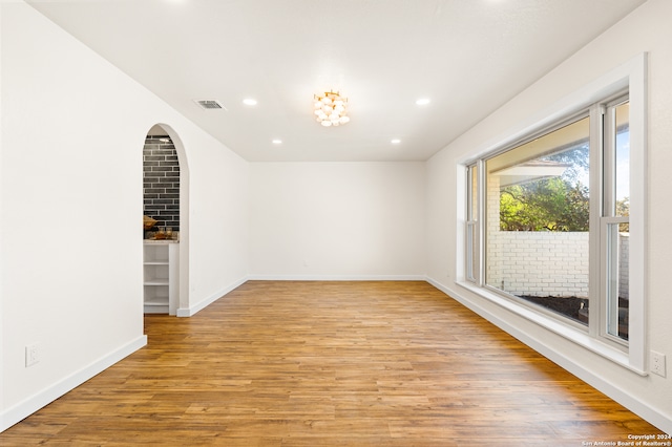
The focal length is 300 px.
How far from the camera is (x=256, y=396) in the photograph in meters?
2.12

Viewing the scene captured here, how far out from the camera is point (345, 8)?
191 centimetres

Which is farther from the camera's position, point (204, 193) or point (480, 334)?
point (204, 193)

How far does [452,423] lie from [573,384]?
1164 mm

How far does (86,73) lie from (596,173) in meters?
4.13

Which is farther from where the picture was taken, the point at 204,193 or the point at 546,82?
the point at 204,193

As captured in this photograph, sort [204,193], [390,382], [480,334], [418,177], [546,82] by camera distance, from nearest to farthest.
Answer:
[390,382] → [546,82] → [480,334] → [204,193] → [418,177]

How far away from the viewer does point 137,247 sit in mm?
2959

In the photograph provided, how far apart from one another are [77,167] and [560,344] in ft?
13.7

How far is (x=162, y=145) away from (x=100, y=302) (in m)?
2.96

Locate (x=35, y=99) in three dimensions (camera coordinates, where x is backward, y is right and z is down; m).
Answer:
(-1.95, -1.95, -0.81)

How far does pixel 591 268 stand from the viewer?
2.44 m

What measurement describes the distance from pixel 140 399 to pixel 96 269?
1097mm

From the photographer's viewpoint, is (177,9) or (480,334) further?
(480,334)

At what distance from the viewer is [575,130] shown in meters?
2.74

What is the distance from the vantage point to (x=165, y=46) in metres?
2.33

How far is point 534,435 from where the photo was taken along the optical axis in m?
1.71

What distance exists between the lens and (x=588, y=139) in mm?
2559

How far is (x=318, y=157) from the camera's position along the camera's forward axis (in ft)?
20.7

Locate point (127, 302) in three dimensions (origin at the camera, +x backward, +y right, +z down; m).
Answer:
(-2.82, -1.96, 0.75)

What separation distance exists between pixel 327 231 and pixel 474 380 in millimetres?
4679

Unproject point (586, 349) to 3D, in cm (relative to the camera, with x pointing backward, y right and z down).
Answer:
(-229, 192, 97)

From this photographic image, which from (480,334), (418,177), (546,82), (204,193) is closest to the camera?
(546,82)
